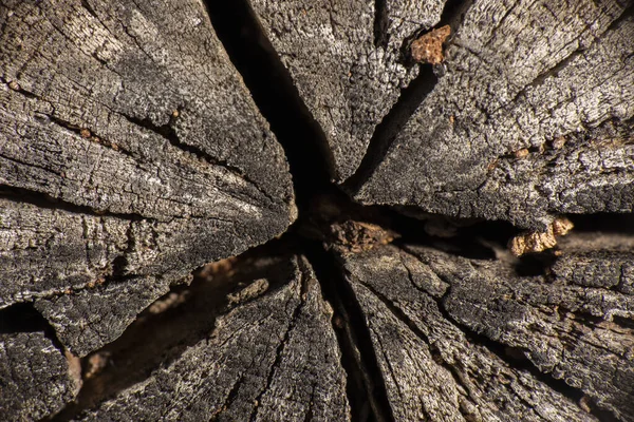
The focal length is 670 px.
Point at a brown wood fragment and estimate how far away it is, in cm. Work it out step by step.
Position in the image: (540, 238)
Edge pixels: (510, 251), (572, 224)
Apparent size = √((572 − 510)² + (251 − 224)²) = 68 px
Physical size ≈ 1.5 cm
Distance from the camera = focal length × physical size ÷ apparent size = 670 × 1.5 ÷ 68 = 14.8 cm
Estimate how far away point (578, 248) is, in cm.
15.3
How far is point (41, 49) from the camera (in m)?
0.119
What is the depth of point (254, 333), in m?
0.138
